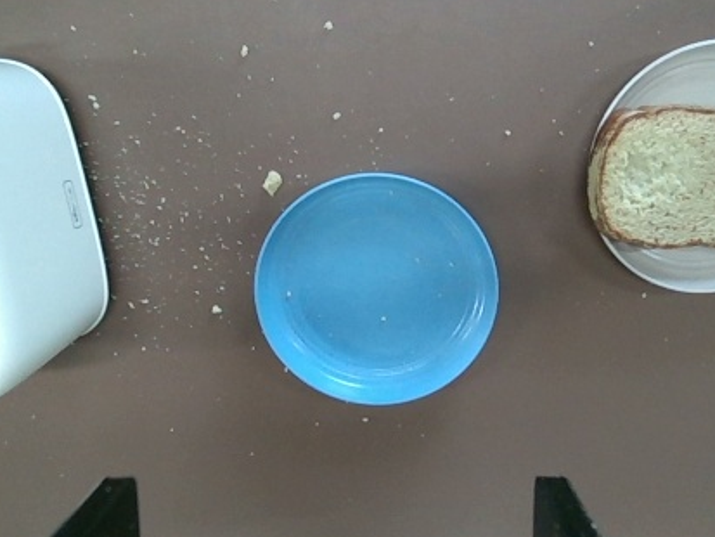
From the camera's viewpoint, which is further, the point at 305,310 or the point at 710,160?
the point at 305,310

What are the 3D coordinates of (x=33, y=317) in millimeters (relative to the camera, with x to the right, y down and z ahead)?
(-216, 33, 455)

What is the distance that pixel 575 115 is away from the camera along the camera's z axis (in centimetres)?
51.8

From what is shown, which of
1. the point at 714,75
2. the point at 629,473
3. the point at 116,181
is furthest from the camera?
the point at 629,473

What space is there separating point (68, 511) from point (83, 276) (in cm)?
26.4

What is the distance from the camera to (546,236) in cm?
54.7

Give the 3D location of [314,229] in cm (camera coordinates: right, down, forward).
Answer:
(-3.5, -3.2, 54.6)

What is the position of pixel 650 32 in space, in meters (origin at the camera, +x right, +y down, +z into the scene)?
(0.225, -0.181, 0.497)

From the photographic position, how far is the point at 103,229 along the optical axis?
0.567m

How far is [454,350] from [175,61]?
32.5 centimetres

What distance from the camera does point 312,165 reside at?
54.2 centimetres

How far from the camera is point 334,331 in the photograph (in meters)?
0.577

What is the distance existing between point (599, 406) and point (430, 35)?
34.9 centimetres

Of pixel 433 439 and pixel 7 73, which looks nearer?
pixel 7 73

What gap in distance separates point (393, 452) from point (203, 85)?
357 millimetres

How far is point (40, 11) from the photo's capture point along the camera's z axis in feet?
1.702

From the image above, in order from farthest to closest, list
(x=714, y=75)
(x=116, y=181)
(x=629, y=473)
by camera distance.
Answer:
1. (x=629, y=473)
2. (x=116, y=181)
3. (x=714, y=75)

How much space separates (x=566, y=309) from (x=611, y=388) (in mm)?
86

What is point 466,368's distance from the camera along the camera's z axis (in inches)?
22.28

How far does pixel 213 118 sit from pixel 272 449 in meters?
0.298

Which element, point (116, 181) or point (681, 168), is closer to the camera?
point (681, 168)

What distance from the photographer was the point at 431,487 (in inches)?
24.45

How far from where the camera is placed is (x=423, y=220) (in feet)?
1.772
